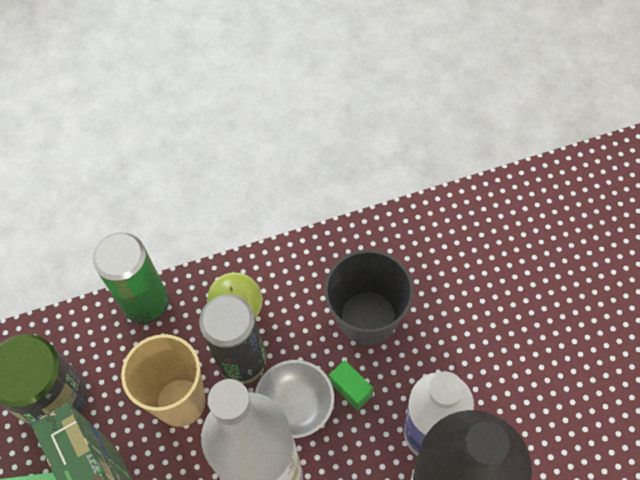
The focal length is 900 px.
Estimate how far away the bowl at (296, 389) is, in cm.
94.8
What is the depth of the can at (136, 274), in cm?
93.6
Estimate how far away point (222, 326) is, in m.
0.862
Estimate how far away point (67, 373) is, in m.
0.906
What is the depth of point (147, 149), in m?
2.067
